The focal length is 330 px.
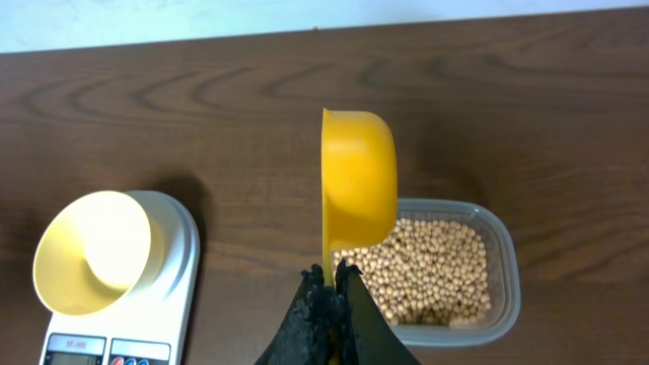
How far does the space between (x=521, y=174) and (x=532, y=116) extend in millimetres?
81

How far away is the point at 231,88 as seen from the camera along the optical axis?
0.47 meters

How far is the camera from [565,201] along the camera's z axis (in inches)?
13.89

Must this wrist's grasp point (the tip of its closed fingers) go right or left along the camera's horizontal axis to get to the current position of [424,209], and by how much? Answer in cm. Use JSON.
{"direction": "right", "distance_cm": 9.3}

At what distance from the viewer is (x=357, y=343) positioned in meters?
0.06

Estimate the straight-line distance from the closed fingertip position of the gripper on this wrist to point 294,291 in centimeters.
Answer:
27.2

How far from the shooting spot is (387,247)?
0.30 metres

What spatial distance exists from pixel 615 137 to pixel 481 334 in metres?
0.29

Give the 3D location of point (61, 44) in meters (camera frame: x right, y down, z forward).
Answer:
(-0.418, -0.220, 0.524)

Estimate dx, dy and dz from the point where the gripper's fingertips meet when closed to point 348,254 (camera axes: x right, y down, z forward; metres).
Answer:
(0.024, 0.031, 0.198)

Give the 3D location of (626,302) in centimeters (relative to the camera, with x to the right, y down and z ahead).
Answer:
(29.1, 11.6, 31.2)

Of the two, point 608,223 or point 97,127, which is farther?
point 97,127

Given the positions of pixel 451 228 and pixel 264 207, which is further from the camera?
pixel 264 207

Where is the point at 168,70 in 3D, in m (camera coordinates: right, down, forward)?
(-0.230, -0.166, 0.493)

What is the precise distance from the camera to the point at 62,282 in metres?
0.32

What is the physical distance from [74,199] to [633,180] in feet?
2.19

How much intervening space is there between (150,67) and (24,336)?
0.38 metres

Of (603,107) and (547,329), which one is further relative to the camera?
(603,107)

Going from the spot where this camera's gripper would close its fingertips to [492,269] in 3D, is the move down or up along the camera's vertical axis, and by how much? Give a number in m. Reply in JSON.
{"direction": "down", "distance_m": 0.044}

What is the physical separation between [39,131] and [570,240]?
70.5cm

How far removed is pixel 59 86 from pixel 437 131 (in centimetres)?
56.9

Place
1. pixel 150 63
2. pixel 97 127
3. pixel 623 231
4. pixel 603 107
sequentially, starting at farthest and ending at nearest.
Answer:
pixel 150 63 > pixel 97 127 > pixel 603 107 > pixel 623 231

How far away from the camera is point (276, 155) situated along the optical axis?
41.7 centimetres

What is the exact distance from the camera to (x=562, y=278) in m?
0.33

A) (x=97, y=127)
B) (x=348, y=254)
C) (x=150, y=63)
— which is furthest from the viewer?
(x=150, y=63)

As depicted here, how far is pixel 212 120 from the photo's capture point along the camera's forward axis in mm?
449

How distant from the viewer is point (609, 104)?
38.7 centimetres
